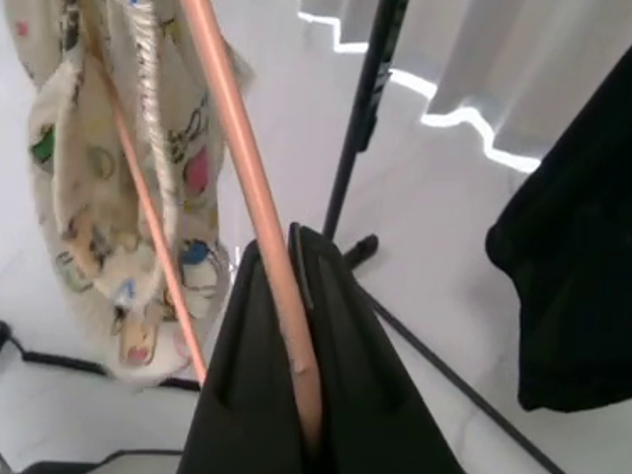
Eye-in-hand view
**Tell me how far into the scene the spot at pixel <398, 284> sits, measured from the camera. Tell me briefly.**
The camera is separated from the spot at pixel <398, 284> by 129.4 centimeters.

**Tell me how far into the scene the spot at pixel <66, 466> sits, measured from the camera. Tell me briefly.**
The camera is separated from the spot at pixel <66, 466> by 77.4 centimeters.

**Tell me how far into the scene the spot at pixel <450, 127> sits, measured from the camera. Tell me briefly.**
The camera is separated from the spot at pixel <450, 127> by 156.6 centimeters.

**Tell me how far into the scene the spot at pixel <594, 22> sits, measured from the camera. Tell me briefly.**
The camera is separated from the spot at pixel <594, 22> by 124.4 centimeters.

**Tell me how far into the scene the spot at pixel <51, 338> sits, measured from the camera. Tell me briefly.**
The camera is separated from the spot at pixel <51, 338> by 108.7 centimeters.

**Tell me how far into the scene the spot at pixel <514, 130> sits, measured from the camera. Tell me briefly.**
The camera is separated from the spot at pixel <514, 130> by 152.3 centimeters.

